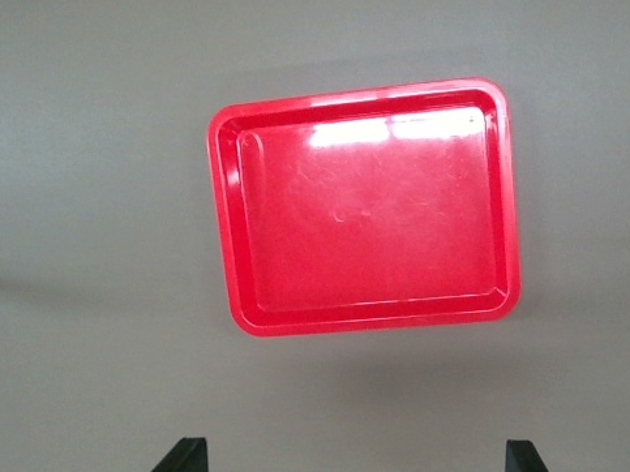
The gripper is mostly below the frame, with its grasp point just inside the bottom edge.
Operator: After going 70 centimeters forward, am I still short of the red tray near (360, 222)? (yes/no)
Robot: no
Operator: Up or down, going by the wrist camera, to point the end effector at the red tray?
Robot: up
